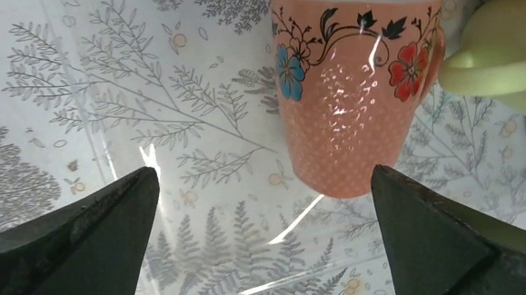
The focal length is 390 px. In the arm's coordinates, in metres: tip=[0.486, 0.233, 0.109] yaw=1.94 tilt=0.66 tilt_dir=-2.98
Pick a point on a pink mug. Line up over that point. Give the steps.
Pink mug: at (357, 34)
Where the gripper would land: (240, 117)
Gap right in the image ≈ 0.042 m
Gap up in the image ≈ 0.050 m
Image right, in the arm's axes = (cos(yaw), sin(yaw)) = (cos(1.94), sin(1.94)) = (-0.361, 0.933)
Image up, in the arm's axes = (-sin(yaw), cos(yaw)) = (-0.933, -0.361)
Move = gap right * image right + gap up * image up = 0.042 * (-0.361, 0.933) + 0.050 * (-0.933, -0.361) = (-0.062, 0.021) m
New position = tip + move = (0.486, 0.233) + (-0.062, 0.021) = (0.424, 0.254) m
Distance to move = sqrt((-0.062)^2 + 0.021^2) = 0.065 m
Already lined up (within 0.02 m)? 0.065 >= 0.02, so no
